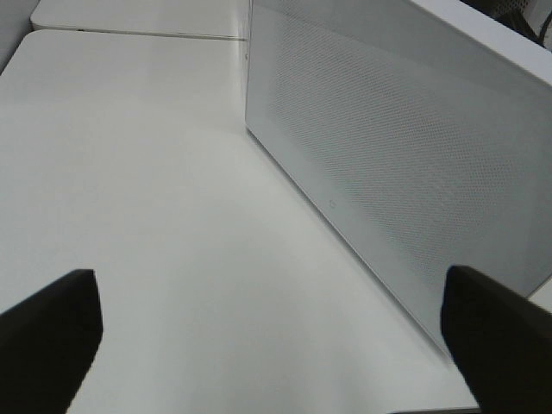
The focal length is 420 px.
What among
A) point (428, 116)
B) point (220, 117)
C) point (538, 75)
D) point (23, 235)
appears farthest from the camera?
point (220, 117)

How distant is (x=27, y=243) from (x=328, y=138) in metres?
0.300

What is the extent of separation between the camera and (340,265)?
0.416 meters

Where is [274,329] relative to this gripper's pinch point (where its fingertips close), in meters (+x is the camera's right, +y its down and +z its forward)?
(0.000, 0.090, 0.247)

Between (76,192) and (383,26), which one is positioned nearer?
(383,26)

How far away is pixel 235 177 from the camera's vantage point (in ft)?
1.588

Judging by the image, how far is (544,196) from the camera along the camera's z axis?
0.774ft

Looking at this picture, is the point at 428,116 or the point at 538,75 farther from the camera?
the point at 428,116

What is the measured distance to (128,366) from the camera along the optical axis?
339 millimetres

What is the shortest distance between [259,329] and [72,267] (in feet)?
0.593

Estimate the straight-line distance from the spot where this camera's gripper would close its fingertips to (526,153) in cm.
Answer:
18.8

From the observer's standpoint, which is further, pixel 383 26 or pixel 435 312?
pixel 435 312

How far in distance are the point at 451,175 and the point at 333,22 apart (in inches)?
5.83

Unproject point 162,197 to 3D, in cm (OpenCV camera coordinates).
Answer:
(-12.0, 1.0, 45.7)

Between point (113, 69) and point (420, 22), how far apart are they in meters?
0.469

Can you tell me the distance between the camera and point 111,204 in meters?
0.445

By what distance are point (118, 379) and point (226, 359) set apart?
83mm

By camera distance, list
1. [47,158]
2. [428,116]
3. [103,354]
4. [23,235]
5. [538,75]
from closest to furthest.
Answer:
[538,75], [428,116], [103,354], [23,235], [47,158]

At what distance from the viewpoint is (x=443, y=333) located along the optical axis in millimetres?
122

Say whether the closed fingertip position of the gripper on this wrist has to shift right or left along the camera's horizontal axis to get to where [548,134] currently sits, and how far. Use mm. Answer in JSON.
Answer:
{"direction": "right", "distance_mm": 142}

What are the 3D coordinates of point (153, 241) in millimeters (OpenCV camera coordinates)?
(-118, 52, 419)

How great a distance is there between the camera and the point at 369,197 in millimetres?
370

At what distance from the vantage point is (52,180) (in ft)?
1.512

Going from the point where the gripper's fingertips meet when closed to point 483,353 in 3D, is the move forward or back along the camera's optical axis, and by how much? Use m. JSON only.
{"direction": "back", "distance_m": 0.019}

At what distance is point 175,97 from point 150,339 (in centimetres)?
32.9

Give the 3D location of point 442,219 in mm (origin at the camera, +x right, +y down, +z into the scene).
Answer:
(120, 22, 306)

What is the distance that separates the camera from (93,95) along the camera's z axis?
1.848ft
